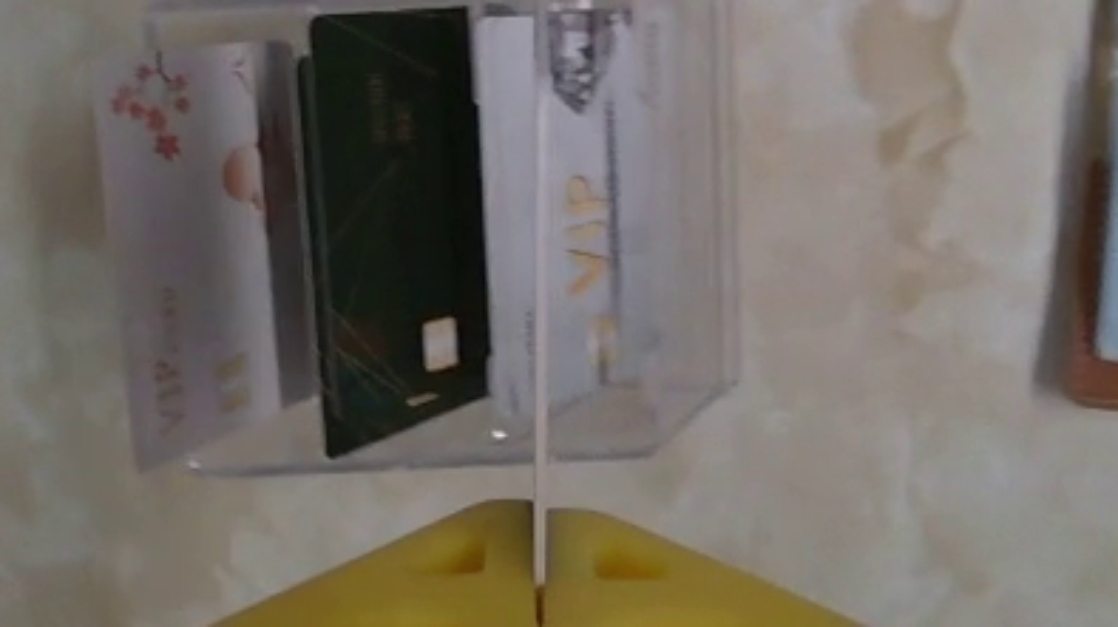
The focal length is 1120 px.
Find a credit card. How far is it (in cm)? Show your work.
Position in the image: (387, 78)
Endpoints: (383, 11), (410, 428)
Apparent size = √((410 − 383)² + (428 − 11)²) = 418 px
Physical size ≈ 9.1 cm
Depth = focal length × physical size ÷ apparent size = 1120 × 9.1 ÷ 418 = 24.4 cm
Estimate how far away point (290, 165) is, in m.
0.258
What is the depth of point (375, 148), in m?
0.236
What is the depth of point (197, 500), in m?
0.314
